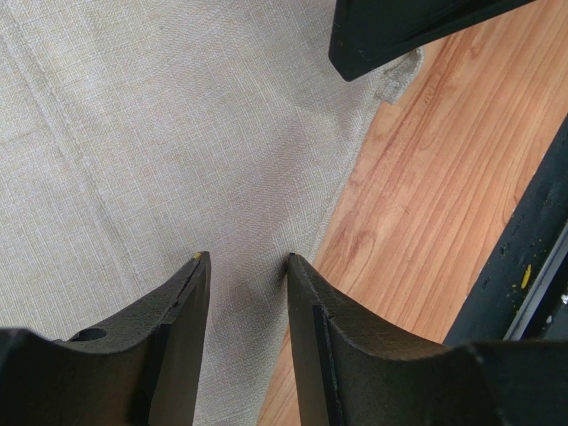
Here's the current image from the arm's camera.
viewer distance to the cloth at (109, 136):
18cm
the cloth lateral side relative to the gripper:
Left
